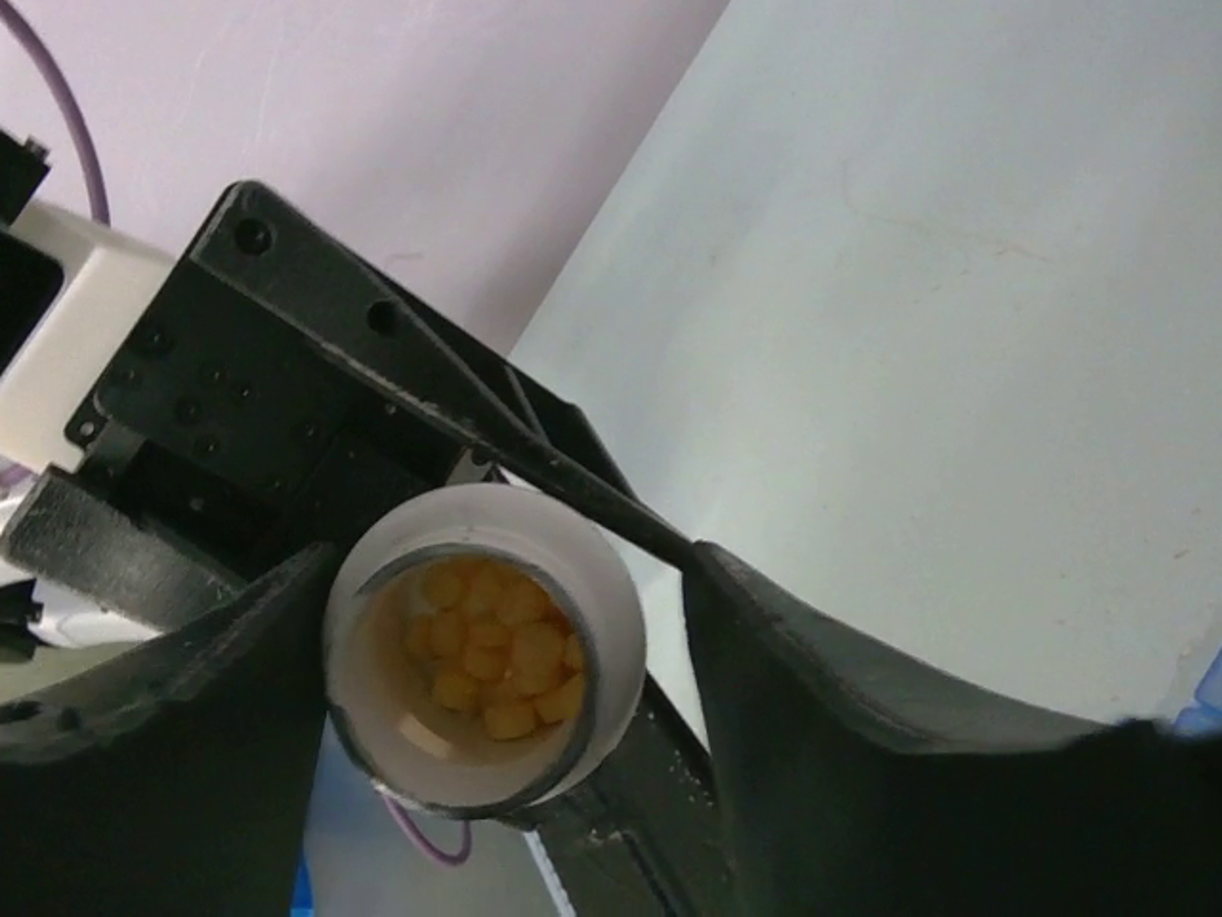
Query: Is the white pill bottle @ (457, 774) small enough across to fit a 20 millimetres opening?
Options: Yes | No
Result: No
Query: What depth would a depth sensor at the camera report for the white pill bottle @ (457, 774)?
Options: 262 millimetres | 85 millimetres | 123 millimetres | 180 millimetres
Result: 123 millimetres
